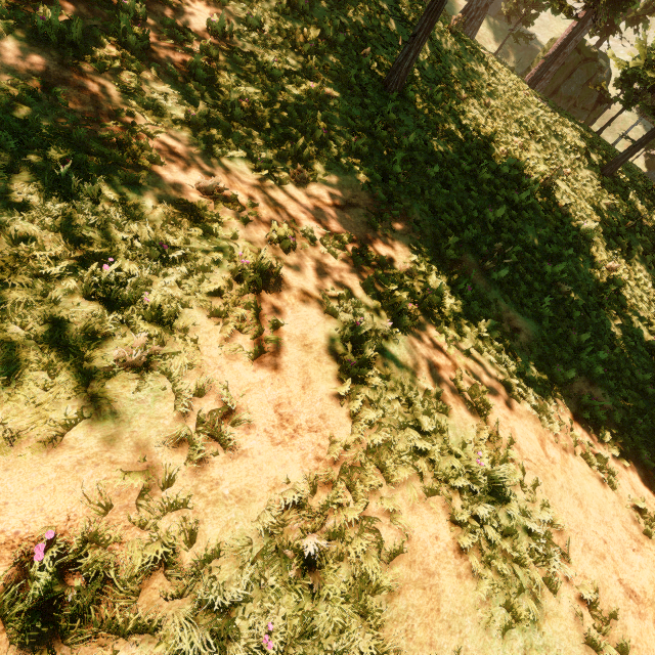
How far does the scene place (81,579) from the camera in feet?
7.74

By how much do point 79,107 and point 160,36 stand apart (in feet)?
12.1

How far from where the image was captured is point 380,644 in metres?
2.84

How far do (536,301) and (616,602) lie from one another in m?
6.45

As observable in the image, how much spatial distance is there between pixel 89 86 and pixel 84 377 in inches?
218

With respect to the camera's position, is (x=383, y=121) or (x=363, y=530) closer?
(x=363, y=530)

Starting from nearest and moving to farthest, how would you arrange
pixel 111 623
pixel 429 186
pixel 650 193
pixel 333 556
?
pixel 111 623 < pixel 333 556 < pixel 429 186 < pixel 650 193

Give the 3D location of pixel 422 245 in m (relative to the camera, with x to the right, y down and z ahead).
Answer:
(2.26, -1.97, 7.83)

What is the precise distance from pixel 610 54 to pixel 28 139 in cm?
1912

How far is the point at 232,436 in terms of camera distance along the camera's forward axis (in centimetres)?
327

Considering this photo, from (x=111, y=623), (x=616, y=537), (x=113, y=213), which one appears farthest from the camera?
(x=616, y=537)

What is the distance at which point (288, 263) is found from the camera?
17.3 ft

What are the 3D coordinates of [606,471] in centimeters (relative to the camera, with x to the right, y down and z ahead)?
(498, 257, 585)

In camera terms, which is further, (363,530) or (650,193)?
(650,193)

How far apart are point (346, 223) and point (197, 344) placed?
4359mm

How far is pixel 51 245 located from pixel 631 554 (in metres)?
9.05

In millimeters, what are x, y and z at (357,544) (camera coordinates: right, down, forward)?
(298, 2145, 3230)

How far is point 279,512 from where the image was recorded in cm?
310

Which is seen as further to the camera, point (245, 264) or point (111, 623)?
point (245, 264)

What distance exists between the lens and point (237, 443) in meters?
3.24

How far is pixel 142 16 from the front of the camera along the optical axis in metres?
7.23

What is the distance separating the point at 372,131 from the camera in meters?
8.82

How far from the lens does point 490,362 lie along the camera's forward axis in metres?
6.28
